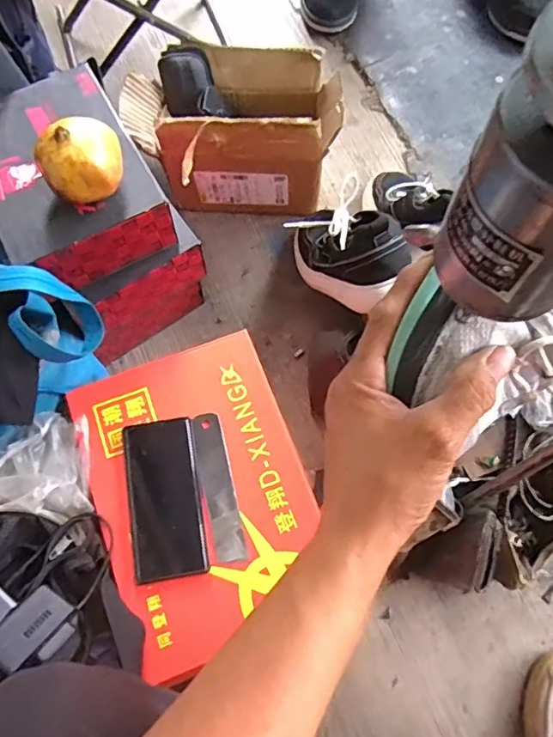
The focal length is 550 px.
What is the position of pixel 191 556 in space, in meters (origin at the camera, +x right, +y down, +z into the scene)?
(-0.088, 0.192, 0.569)

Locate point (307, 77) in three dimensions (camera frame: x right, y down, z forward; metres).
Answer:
(0.040, -0.374, 0.713)

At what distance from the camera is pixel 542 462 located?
1.878ft

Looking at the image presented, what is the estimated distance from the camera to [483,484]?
0.641m

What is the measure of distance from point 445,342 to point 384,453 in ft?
0.237

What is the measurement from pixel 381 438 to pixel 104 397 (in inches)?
16.70

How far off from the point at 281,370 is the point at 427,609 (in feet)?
1.163

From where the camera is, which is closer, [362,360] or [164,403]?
[362,360]

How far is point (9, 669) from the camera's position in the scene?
48.0cm

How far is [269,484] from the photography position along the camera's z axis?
0.603m

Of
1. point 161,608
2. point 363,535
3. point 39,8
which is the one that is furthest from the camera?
point 39,8

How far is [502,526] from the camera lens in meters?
0.626

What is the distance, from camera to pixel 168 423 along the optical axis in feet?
1.999

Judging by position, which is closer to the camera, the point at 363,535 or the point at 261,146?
the point at 363,535

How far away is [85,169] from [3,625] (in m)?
0.428

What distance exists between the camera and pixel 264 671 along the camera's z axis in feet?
0.815

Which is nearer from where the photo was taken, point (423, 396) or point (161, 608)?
point (423, 396)

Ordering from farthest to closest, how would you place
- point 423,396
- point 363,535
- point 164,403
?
point 164,403 > point 423,396 > point 363,535

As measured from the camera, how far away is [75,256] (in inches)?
22.40

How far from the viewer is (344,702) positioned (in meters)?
0.631

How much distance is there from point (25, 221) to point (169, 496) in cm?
31.9

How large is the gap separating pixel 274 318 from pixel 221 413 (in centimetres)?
22.8

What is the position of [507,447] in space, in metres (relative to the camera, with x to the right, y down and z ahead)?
(0.280, 0.096, 0.671)
